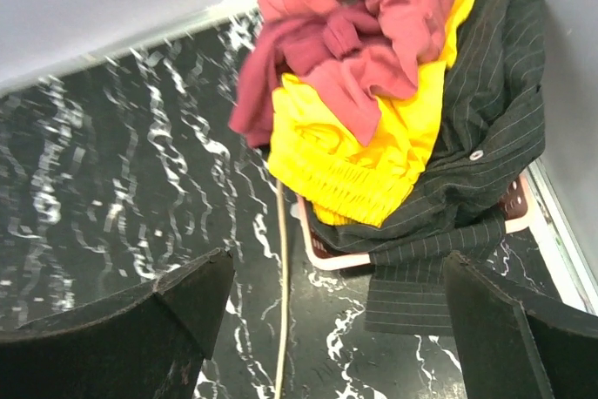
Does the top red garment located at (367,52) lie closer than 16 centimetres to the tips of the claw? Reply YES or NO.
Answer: NO
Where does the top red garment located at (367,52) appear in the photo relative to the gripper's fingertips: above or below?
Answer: above
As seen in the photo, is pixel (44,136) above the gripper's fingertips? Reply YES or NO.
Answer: YES
